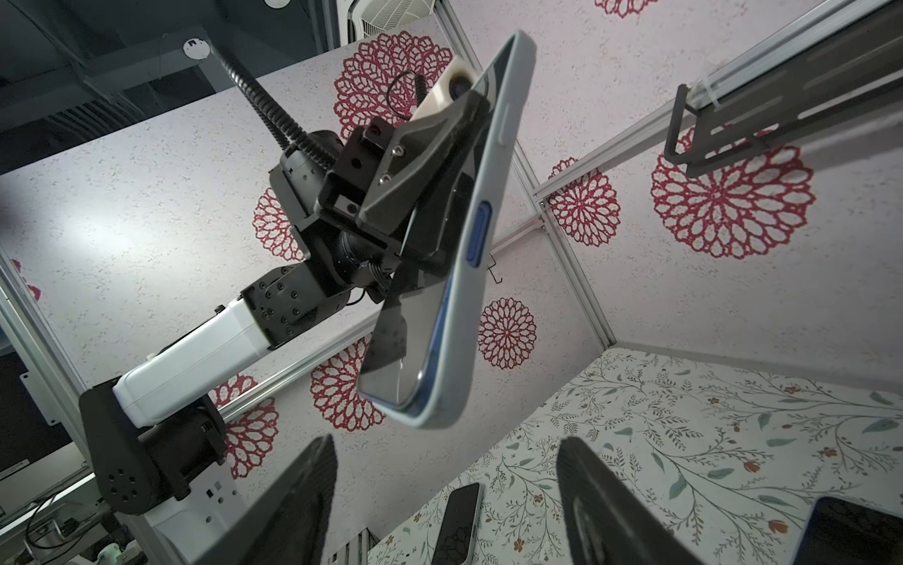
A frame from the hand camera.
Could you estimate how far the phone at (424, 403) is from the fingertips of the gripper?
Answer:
2.4 cm
